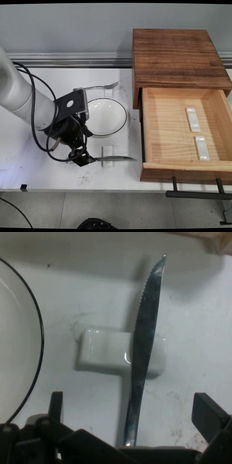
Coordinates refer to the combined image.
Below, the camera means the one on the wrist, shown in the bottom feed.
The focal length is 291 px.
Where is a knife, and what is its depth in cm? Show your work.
Pixel: (145, 328)
Edge pixels: (131, 347), (151, 351)
Apparent span = √((151 - 131)² + (351 - 347)²) = 20 px
True span ≈ 1.8 cm
Distance from the camera = focal length · true span / apparent span = 291 · 1.8 / 20 = 26.2 cm
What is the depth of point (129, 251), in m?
0.293
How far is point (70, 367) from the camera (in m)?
0.269
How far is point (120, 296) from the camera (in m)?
0.284
